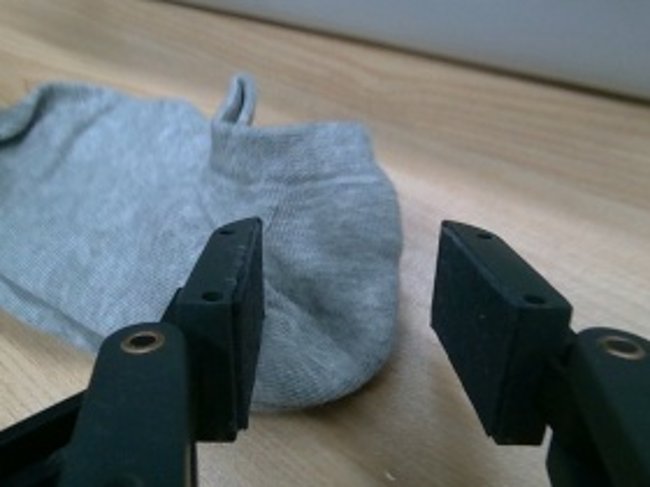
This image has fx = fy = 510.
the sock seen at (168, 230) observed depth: 12.7 centimeters
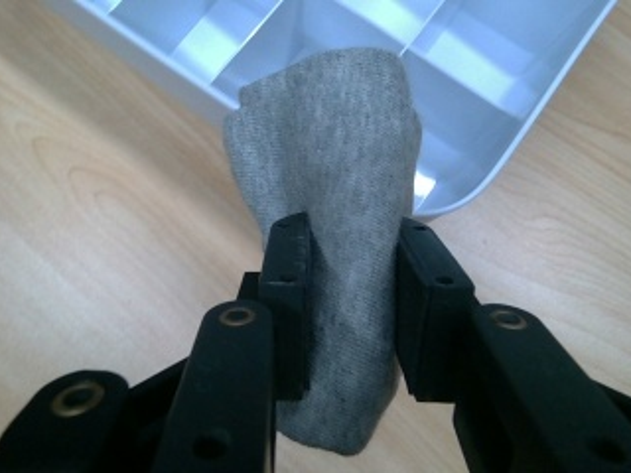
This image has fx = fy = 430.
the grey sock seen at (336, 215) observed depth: 8.7 centimeters
